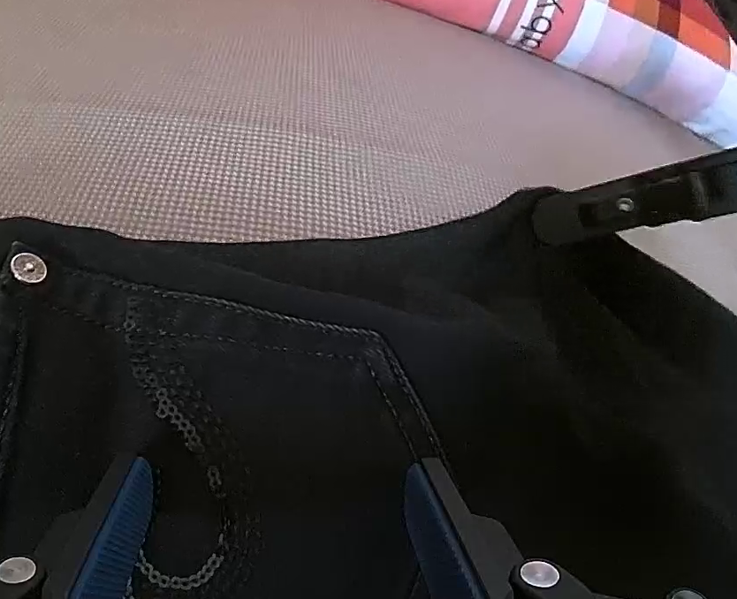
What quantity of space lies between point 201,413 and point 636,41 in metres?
0.503

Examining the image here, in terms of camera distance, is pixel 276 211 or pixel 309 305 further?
pixel 276 211

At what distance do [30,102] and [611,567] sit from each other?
0.966 ft

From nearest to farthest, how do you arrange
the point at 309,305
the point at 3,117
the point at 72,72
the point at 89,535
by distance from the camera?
the point at 89,535 < the point at 309,305 < the point at 3,117 < the point at 72,72

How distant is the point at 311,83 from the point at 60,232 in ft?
0.635

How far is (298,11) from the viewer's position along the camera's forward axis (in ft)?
1.155

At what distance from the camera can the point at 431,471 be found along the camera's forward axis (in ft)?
0.352

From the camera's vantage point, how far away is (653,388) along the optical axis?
0.614ft

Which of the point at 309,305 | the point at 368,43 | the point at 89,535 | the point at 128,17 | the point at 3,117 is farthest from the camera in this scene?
the point at 368,43

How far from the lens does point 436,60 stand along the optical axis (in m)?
0.360

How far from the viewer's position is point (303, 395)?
0.428ft

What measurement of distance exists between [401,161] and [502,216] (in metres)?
0.069

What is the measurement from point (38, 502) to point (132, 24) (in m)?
0.292

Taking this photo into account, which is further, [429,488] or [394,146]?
[394,146]

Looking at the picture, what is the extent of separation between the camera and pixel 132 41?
263mm

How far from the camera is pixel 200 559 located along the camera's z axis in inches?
3.94

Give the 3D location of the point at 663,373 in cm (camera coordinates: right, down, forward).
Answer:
(12.0, 2.8, 19.5)

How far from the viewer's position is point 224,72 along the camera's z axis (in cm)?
26.4

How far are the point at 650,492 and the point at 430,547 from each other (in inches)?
4.11

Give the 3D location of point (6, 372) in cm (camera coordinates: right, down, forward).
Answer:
(-7.7, 1.6, 9.8)

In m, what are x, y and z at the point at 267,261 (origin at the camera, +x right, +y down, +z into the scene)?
(-0.029, -0.011, 0.157)

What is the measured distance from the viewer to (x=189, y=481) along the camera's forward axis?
0.355ft

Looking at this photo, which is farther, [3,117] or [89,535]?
[3,117]
